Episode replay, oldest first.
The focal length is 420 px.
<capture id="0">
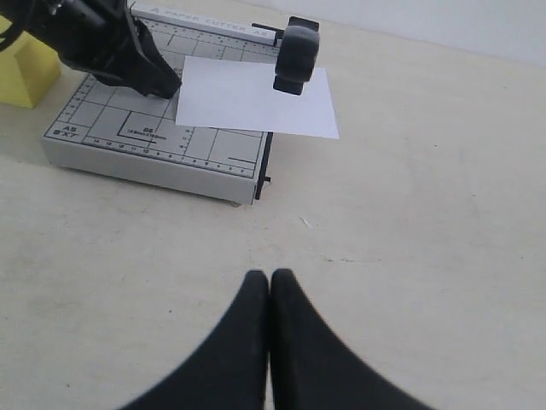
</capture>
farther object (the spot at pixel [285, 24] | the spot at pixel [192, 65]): The spot at pixel [285, 24]
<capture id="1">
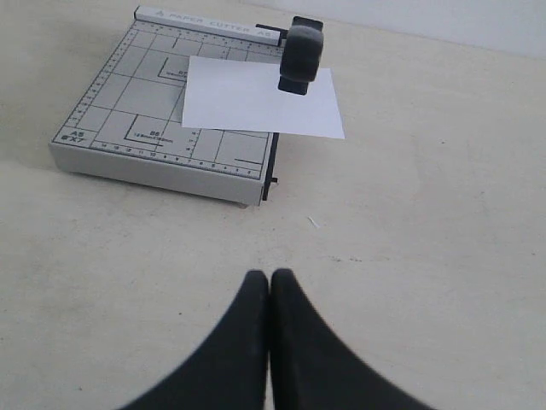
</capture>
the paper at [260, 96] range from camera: 414 millimeters
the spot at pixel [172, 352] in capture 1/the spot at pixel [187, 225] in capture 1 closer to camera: The spot at pixel [172, 352] in capture 1
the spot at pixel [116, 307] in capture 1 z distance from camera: 299 millimeters
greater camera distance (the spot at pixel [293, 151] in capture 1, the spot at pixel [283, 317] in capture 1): The spot at pixel [293, 151] in capture 1
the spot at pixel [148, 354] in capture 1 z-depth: 281 millimeters
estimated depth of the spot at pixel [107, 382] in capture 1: 268 millimeters
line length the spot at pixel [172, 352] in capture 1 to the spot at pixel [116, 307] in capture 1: 52 millimeters
